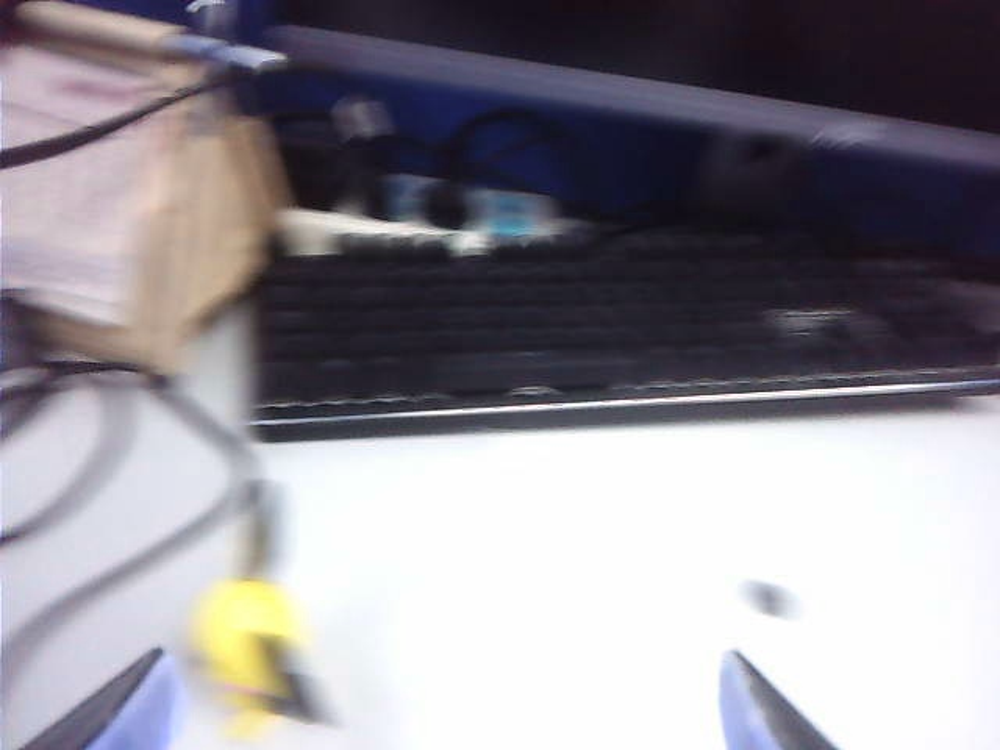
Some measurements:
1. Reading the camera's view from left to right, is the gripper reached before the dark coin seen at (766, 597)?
yes
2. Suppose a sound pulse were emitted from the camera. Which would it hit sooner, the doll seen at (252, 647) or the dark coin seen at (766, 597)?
the doll
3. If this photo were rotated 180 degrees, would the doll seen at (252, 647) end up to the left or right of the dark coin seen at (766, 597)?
right
